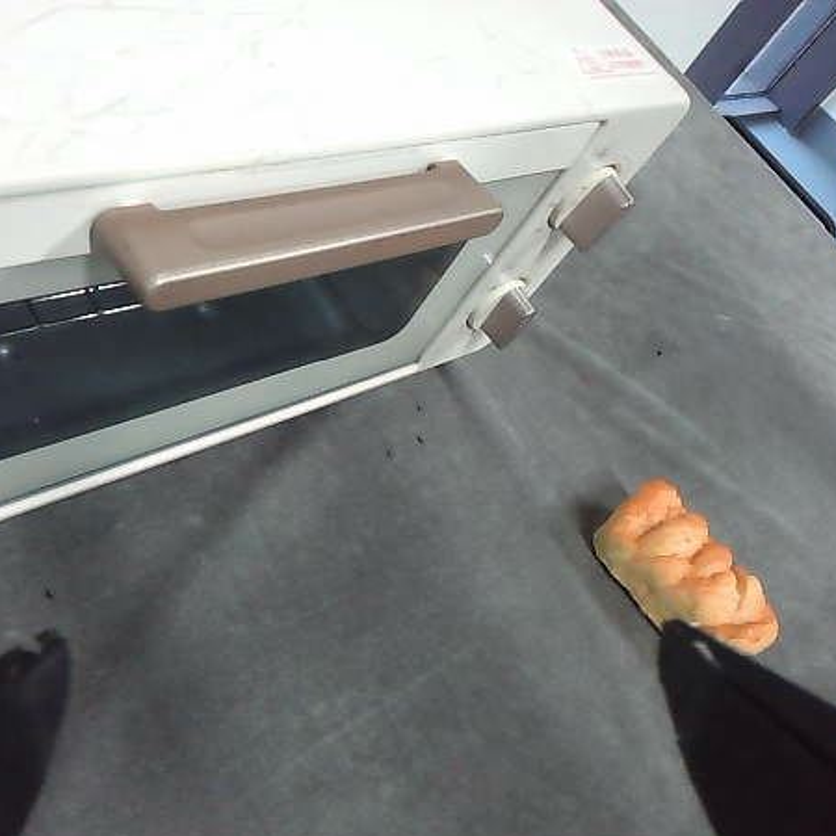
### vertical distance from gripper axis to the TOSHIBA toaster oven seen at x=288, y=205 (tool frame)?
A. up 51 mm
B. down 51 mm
A. up 51 mm

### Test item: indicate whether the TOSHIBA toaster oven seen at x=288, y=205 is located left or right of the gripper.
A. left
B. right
A. left

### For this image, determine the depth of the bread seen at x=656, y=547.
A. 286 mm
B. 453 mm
B. 453 mm

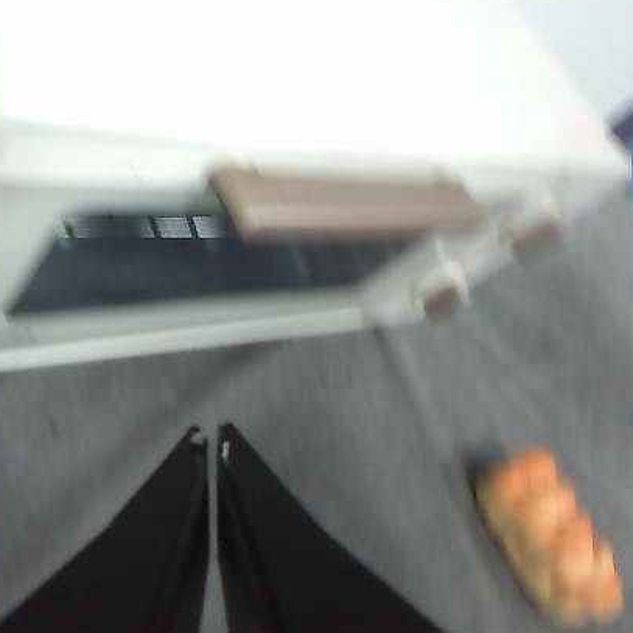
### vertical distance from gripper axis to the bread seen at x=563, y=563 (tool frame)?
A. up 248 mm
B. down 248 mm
B. down 248 mm

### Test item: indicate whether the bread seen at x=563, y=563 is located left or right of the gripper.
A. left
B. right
B. right

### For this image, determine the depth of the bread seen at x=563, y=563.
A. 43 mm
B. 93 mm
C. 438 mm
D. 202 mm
C. 438 mm

